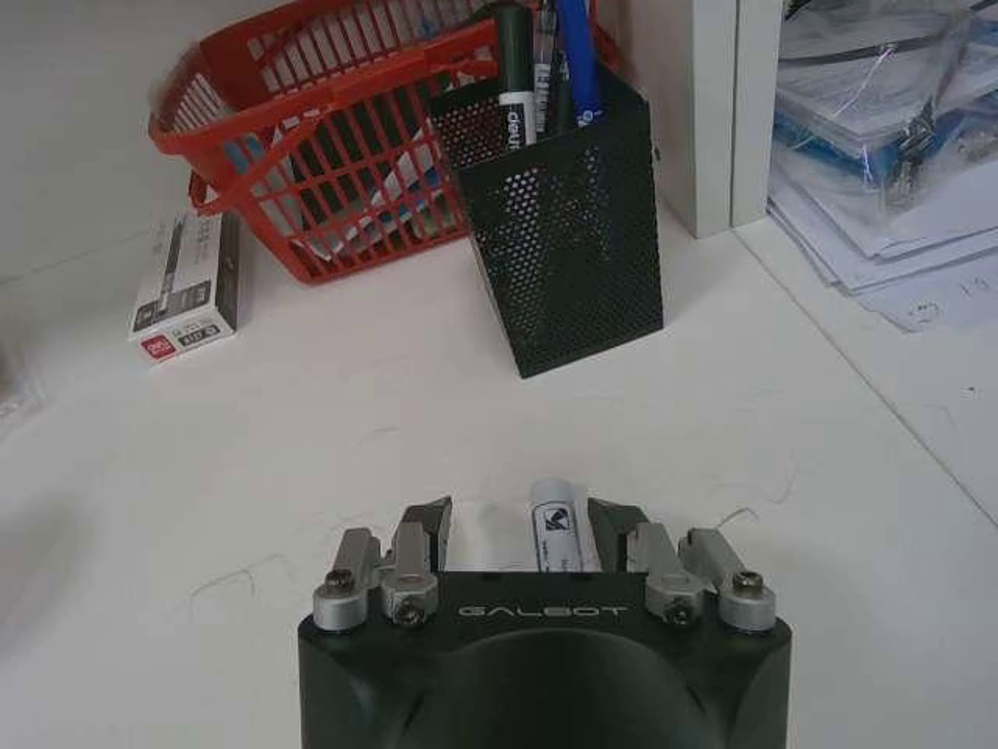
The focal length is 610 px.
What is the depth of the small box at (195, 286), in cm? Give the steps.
Physical span ≈ 6.5 cm
Opposite edges: (142, 283), (240, 289)
Span in the image = √((240 − 142)² + (289 − 283)²) = 98 px
Distance from the camera = focal length × physical span / span in the image = 610 × 6.5 / 98 = 40.5 cm
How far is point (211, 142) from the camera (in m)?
0.29
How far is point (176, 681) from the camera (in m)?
0.23
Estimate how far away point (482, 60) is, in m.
0.29
